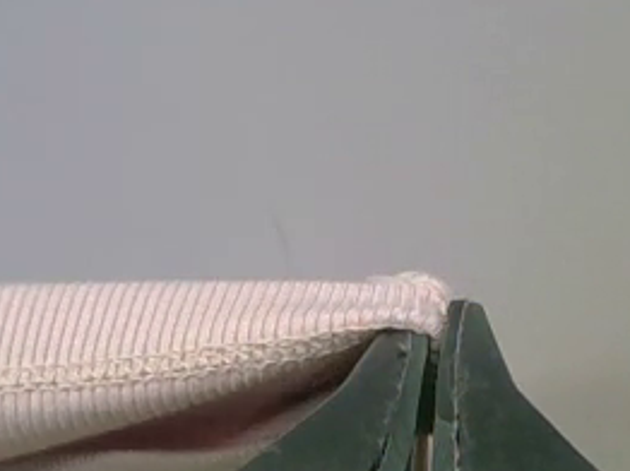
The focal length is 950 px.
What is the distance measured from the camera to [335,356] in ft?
0.50

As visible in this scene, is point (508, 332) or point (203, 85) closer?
point (203, 85)

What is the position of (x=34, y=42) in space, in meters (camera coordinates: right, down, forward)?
(-0.105, -0.074, 0.381)

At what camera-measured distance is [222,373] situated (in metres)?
0.16

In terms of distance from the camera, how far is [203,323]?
0.16 metres

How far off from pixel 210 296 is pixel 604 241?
29.1 centimetres

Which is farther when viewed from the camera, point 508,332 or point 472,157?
point 508,332

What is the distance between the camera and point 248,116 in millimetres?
392

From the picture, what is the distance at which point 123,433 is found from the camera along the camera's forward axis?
0.571ft

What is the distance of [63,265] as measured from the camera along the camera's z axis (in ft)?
1.51

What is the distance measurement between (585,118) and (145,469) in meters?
0.26

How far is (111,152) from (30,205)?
5.1 cm

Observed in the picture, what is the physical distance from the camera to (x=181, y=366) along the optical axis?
16.4 cm

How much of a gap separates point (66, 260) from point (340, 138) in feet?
0.48

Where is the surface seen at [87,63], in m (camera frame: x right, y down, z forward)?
(-0.086, -0.067, 0.385)

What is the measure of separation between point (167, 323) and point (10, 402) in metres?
0.03

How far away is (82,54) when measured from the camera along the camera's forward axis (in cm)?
38.3

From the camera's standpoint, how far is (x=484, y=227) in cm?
41.8

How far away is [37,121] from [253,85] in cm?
9.2

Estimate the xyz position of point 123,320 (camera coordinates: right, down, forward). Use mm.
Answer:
(-32, 14, 171)
